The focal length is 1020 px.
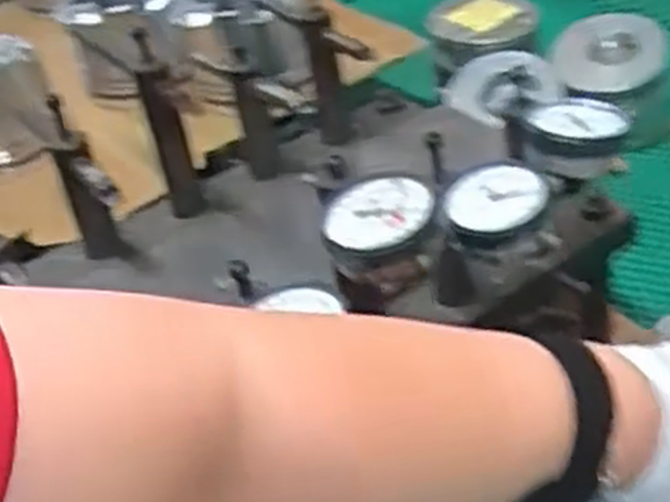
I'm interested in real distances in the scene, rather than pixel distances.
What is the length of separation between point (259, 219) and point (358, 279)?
22.3 centimetres

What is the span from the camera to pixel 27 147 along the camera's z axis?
0.798 m

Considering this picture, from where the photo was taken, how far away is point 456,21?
956 millimetres

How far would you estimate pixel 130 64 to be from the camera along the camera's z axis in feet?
2.198

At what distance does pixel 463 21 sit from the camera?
0.959 m

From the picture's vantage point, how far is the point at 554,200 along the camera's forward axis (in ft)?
2.101

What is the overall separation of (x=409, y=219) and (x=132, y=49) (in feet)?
0.921

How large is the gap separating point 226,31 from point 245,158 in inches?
4.31

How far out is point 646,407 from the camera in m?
0.434

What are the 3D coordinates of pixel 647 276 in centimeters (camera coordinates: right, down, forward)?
(24.0, 2.1, 76.6)

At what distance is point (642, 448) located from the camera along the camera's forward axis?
434 mm

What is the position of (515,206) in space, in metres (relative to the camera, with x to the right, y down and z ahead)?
(0.090, -0.022, 0.506)

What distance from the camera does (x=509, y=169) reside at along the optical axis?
0.526 m

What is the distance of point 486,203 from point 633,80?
1.320 ft

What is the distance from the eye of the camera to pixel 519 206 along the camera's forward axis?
0.504 meters

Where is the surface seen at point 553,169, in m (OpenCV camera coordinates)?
(0.113, -0.042, 0.522)
